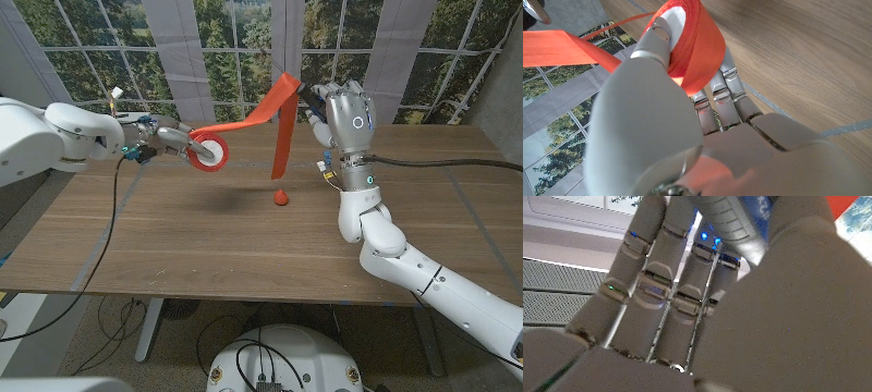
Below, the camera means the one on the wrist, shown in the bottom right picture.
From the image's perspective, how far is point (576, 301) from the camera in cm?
139.1

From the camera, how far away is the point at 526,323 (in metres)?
1.26

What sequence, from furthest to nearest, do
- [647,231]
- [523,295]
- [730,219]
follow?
[523,295] > [647,231] > [730,219]

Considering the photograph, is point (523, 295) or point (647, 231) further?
point (523, 295)

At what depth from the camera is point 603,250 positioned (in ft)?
2.34

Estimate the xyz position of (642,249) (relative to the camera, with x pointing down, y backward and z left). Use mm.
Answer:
(-19, -117, 26)

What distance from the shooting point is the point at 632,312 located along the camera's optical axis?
0.11m

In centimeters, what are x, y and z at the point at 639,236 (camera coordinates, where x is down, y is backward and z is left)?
(-2.5, -11.7, 2.8)

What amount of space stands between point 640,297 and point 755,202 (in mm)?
61

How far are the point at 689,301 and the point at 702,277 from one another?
0.01m

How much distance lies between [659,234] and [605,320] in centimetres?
4.5

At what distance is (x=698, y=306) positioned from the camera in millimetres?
121

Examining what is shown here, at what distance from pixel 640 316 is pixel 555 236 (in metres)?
0.68

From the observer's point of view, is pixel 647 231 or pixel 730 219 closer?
pixel 730 219

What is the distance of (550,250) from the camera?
69.1 cm

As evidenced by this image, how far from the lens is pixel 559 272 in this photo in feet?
4.72

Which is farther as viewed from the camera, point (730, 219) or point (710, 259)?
point (710, 259)

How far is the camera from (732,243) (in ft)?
0.36

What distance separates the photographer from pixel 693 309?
4.71 inches

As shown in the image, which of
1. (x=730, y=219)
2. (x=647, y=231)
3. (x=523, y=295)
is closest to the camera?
(x=730, y=219)

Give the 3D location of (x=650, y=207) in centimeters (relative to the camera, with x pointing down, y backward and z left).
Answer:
(-3.9, -12.1, 2.3)

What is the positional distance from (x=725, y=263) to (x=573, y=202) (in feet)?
1.92

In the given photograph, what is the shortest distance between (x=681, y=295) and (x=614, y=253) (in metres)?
0.66
